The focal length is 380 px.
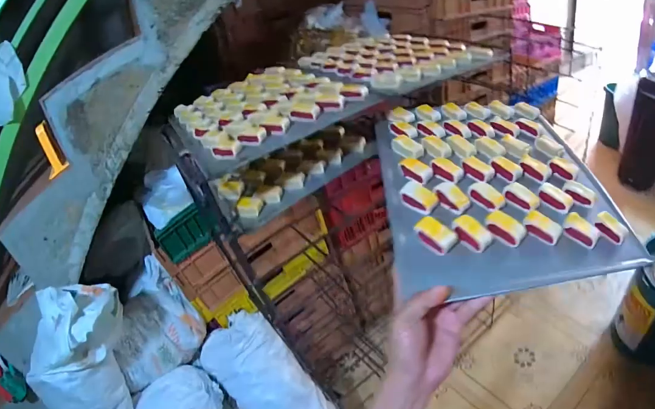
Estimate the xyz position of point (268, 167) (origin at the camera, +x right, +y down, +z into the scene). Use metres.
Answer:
(-0.117, -0.073, 0.728)

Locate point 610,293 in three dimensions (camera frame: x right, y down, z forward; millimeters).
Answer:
(1407, 430, 1448)

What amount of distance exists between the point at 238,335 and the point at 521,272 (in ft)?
3.03

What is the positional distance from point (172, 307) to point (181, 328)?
0.224 feet

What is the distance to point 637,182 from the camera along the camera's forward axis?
1.89 metres

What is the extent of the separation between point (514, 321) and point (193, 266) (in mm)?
1420

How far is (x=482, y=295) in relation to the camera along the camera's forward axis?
1.244ft

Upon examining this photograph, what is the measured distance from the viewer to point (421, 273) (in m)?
0.40

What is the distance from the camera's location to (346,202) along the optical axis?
1.35 metres

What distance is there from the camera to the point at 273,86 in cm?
78.1

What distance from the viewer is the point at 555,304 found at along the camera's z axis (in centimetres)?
153.1

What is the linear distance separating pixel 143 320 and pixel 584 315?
6.100 feet

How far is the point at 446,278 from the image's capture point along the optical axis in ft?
1.29

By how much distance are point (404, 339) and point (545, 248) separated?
204 millimetres

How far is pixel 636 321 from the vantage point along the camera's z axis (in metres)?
1.05

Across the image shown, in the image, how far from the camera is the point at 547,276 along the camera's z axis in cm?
37.1

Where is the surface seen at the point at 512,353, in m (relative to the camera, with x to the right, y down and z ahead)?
(0.808, 0.665, 1.423)
